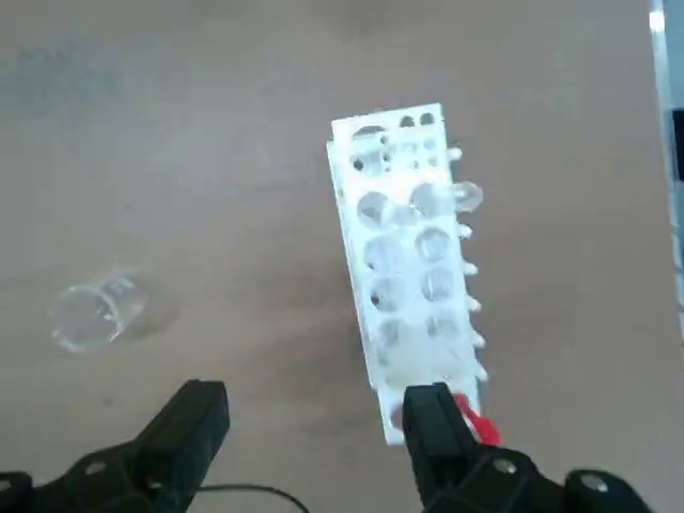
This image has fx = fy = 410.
* **the spot at pixel (x=140, y=126) depth value (m):** 0.33
* **the spot at pixel (x=99, y=109) depth (m):** 0.33
* **the spot at pixel (x=121, y=158) observed depth (m):** 0.34
